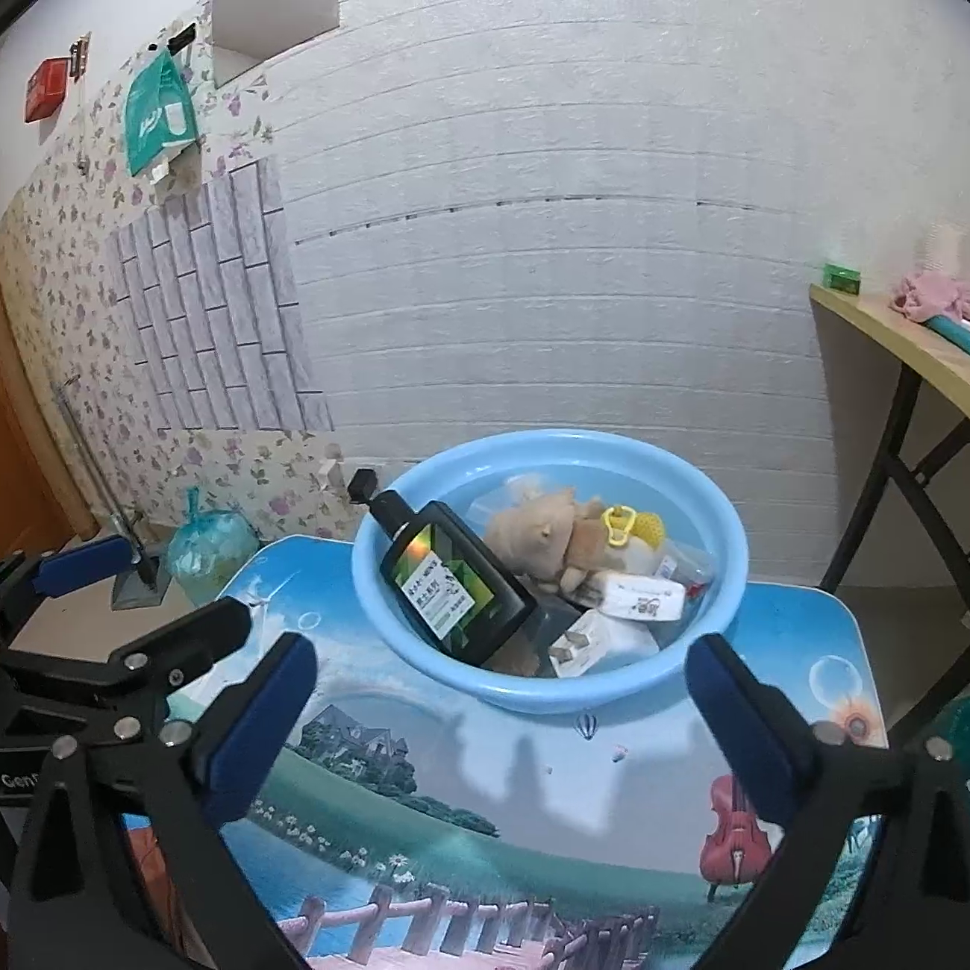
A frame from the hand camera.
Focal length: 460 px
The true width of the beige plush toy is 59 millimetres.
